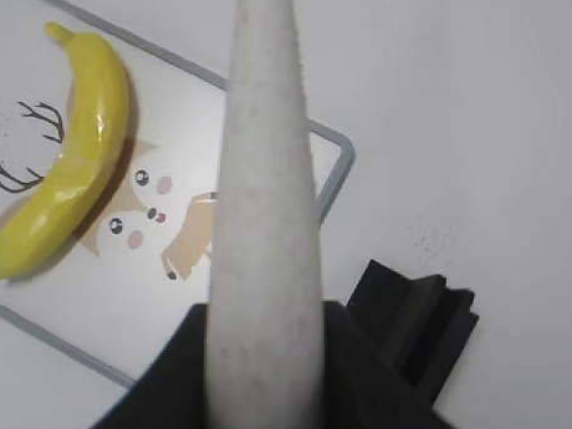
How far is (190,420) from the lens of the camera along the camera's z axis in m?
0.078

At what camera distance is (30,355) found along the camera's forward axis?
1.407 ft

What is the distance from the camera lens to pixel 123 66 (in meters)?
0.440

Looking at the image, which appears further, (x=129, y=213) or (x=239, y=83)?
(x=129, y=213)

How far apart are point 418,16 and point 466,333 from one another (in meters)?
0.218

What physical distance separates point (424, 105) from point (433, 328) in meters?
0.185

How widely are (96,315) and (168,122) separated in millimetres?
144

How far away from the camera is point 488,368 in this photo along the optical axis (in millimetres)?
400

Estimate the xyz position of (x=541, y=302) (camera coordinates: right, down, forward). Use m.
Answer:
(0.166, 0.057, 0.401)

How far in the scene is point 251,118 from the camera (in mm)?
109

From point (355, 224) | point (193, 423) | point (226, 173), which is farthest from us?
point (355, 224)

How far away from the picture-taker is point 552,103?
415 mm

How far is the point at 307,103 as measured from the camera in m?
0.429

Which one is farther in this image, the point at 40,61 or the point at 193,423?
the point at 40,61

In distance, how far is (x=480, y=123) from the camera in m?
0.417

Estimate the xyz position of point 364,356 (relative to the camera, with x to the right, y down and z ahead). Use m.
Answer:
(0.012, 0.022, 0.095)

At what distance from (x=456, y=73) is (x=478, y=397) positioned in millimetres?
216

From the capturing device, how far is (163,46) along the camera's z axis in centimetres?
44.2

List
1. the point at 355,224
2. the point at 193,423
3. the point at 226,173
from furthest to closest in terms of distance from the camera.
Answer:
the point at 355,224 > the point at 226,173 > the point at 193,423

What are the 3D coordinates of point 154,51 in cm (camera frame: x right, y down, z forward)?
(-9.4, -11.7, 43.9)

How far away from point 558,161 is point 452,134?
0.232 feet
